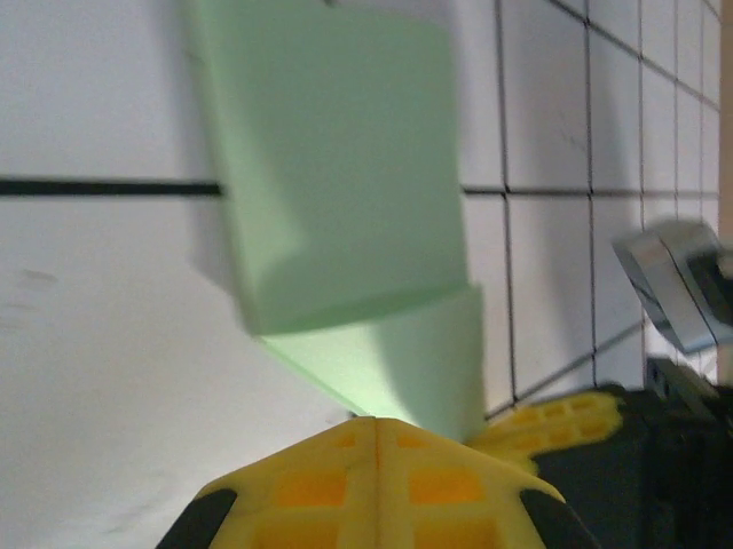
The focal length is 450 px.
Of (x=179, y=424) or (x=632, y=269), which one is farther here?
(x=632, y=269)

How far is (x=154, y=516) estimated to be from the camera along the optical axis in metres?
0.105

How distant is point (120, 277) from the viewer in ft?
0.326

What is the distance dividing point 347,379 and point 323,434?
6.1 cm

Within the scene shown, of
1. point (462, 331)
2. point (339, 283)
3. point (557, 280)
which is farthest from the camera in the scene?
point (557, 280)

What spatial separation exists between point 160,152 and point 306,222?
0.043 metres

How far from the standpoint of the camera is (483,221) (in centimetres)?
19.6

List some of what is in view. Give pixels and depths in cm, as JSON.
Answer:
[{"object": "paper", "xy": [345, 172], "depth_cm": 14.2}]

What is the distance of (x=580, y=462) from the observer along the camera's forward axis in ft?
0.489

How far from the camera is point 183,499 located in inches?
4.33

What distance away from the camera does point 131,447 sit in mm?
102

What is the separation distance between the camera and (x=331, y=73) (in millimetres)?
137

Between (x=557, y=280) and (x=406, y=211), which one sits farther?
(x=557, y=280)

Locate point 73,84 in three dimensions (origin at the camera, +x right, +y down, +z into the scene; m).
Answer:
(-0.060, -0.040, 0.092)

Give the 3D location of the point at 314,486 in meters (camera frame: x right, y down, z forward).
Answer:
(-0.008, 0.034, 0.073)

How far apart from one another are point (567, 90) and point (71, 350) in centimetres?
26.2

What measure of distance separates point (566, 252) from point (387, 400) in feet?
0.506

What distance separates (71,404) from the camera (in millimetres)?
94
